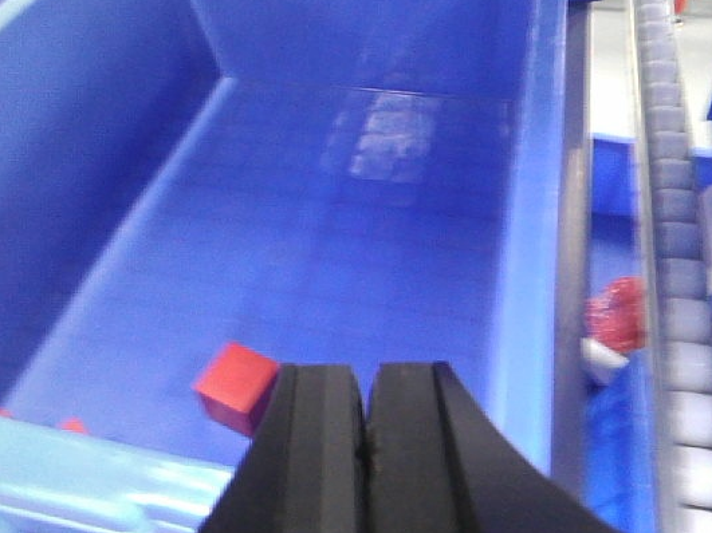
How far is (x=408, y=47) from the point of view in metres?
0.583

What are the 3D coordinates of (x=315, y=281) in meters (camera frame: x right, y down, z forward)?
(-0.029, 0.011, 0.476)

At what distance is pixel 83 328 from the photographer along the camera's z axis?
459mm

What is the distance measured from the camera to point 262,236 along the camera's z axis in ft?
1.669

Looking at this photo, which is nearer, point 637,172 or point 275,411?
point 275,411

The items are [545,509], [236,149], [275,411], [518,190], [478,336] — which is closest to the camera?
[545,509]

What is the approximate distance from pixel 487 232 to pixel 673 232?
13.9 centimetres

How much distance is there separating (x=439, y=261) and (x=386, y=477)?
39.8 centimetres

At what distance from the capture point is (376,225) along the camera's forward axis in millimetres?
509

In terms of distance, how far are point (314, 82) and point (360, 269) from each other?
24.0 cm

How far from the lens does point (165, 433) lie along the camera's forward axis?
40.4cm

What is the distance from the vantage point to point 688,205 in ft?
1.685

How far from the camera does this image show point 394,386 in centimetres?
10.7

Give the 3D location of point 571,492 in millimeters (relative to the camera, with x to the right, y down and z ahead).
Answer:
(114, 119, 358)

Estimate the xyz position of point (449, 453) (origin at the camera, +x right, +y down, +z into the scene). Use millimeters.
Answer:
(13, 25, 91)

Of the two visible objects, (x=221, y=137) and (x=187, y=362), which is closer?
(x=187, y=362)

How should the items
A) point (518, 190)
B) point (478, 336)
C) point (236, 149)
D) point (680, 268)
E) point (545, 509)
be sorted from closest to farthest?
point (545, 509)
point (518, 190)
point (478, 336)
point (680, 268)
point (236, 149)

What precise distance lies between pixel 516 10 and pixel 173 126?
0.316m

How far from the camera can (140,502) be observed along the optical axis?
20.9cm

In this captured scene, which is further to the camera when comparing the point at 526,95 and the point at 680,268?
the point at 680,268

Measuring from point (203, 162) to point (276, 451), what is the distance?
0.506m

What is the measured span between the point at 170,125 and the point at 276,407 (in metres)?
0.540

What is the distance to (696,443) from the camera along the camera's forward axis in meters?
0.396
